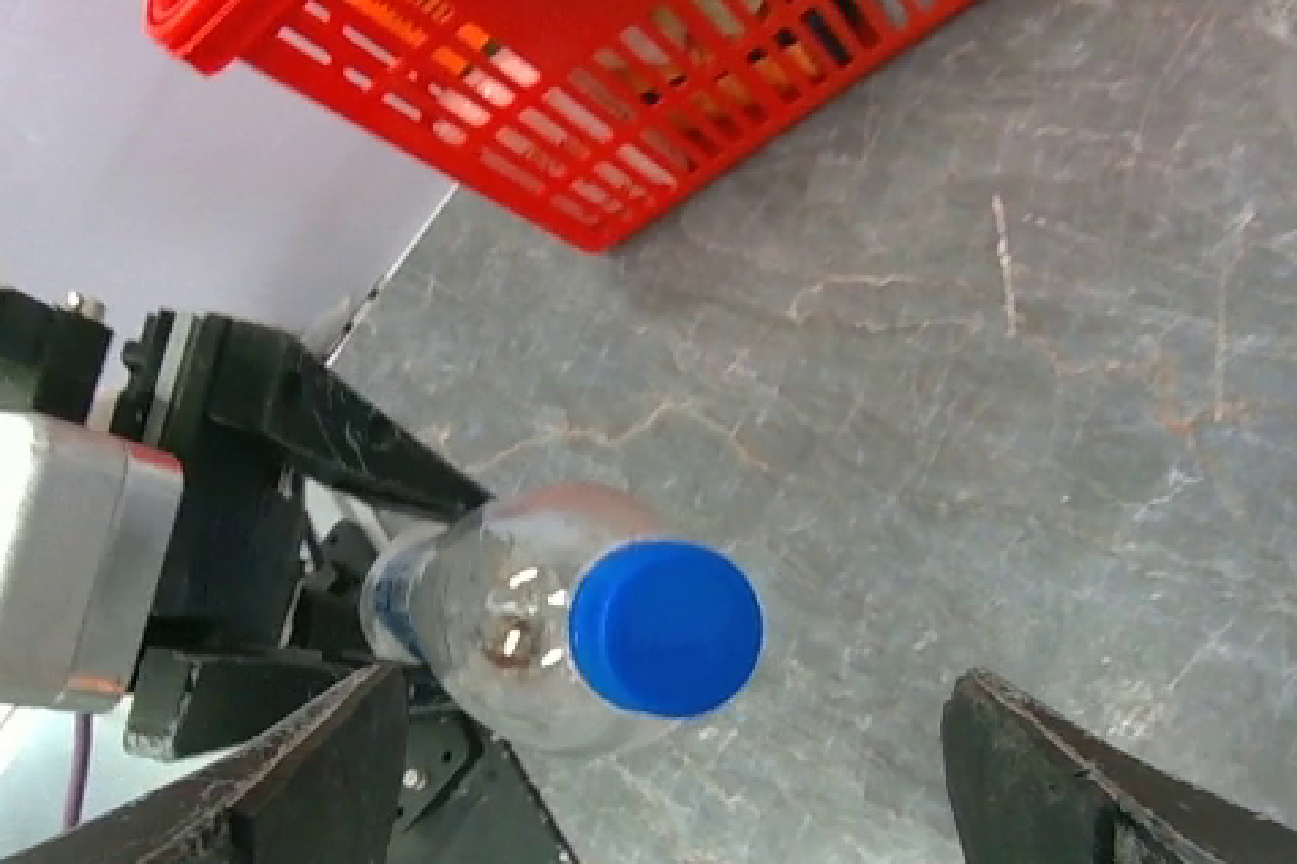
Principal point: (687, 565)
> Could you estimate the x, y, z coordinates of the blue-labelled bottle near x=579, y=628 relative to the camera? I'd like them in inches, and the axes are x forward, y right, z up.
7.1, -0.7, -0.4
